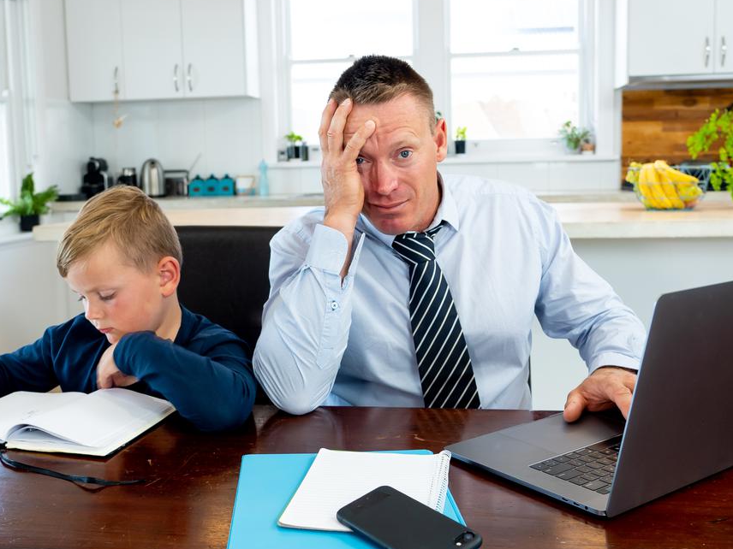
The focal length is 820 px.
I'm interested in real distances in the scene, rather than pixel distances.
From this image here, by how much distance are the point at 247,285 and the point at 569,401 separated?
2.33 ft

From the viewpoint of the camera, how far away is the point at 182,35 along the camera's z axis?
15.5 feet

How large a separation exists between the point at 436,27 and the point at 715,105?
1712 mm

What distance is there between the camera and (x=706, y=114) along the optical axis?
478 cm

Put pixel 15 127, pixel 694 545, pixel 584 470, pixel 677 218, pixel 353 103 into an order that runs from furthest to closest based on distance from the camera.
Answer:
pixel 15 127 → pixel 677 218 → pixel 353 103 → pixel 584 470 → pixel 694 545

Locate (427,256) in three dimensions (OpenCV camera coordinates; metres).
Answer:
(0.11, -0.03, 1.48)

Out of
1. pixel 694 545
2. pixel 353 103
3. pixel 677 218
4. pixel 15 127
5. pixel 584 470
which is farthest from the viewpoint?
pixel 15 127

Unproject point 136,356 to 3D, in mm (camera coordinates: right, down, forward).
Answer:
(-327, 117, 1164)

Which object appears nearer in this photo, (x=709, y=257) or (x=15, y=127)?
(x=709, y=257)

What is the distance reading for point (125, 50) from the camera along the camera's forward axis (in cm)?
479

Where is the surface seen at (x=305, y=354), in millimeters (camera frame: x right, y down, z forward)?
(-97, 127, 1292)

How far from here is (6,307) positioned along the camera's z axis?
4225 millimetres

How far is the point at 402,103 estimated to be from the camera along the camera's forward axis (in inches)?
55.5

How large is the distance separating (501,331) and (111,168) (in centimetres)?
426

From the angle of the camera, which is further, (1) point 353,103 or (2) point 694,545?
(1) point 353,103

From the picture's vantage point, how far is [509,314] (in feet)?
5.02

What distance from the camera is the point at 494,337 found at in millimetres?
1527

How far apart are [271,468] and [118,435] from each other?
26cm

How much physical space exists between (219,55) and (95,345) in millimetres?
3580

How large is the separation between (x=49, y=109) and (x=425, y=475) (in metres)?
4.45

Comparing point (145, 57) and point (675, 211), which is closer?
point (675, 211)

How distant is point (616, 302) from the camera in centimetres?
152

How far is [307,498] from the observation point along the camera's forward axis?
86cm
